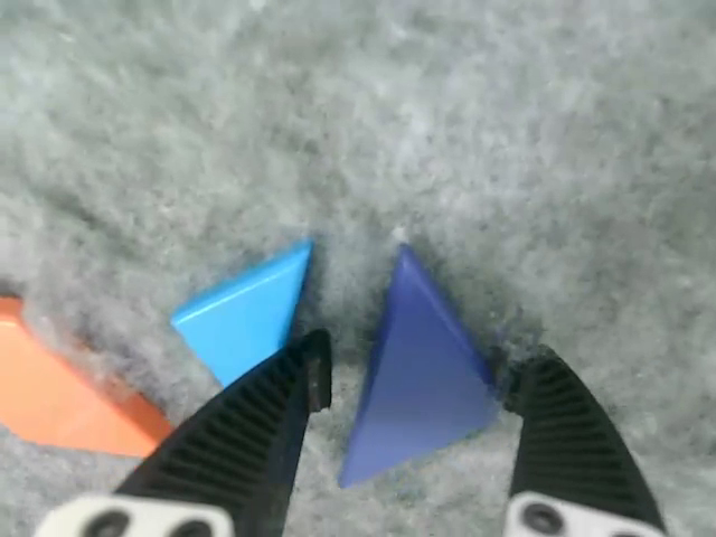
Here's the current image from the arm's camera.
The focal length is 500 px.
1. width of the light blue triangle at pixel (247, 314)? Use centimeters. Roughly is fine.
It measures about 2 centimeters.
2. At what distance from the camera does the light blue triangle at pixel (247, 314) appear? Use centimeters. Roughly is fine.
Approximately 10 centimeters.
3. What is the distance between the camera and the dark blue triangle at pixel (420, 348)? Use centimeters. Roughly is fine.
Close to 11 centimeters.
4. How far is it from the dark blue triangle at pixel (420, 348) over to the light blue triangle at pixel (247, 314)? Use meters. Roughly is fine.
Roughly 0.04 meters.
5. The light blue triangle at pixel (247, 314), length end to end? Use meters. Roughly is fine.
I'd guess 0.03 meters.
